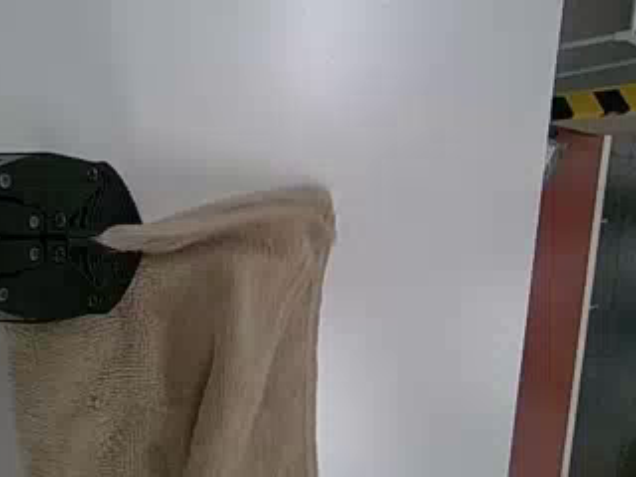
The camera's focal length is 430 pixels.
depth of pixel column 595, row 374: 2.77 meters.
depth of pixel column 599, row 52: 1.73 meters.
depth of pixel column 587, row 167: 2.34 meters.
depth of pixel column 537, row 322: 2.24 meters.
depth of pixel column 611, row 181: 2.53 meters.
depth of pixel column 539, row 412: 2.38 meters.
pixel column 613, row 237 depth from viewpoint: 2.66 meters.
